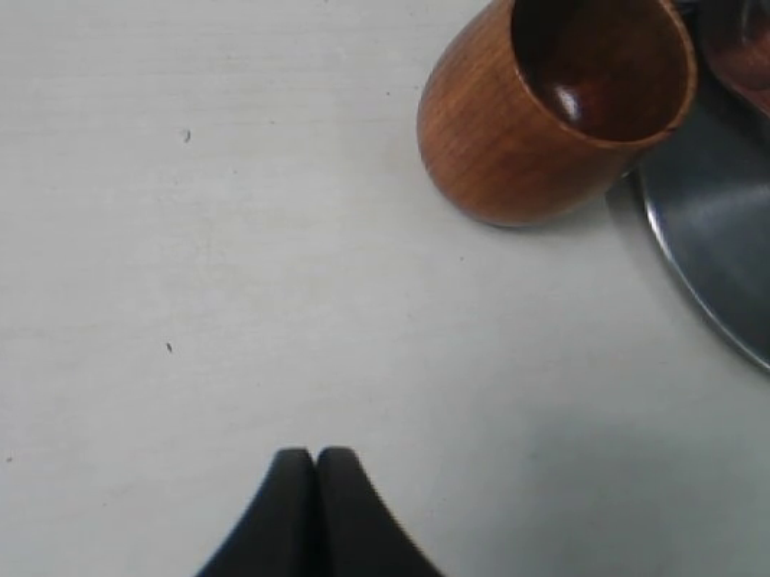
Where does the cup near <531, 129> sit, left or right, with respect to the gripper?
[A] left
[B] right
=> B
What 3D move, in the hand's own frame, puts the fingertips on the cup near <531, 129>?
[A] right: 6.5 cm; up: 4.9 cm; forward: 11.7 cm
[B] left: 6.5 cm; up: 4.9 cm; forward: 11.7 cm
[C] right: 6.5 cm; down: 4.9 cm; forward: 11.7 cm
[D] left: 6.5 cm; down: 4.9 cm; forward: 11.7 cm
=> A
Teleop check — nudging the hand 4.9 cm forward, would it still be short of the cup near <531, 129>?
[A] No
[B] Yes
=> B
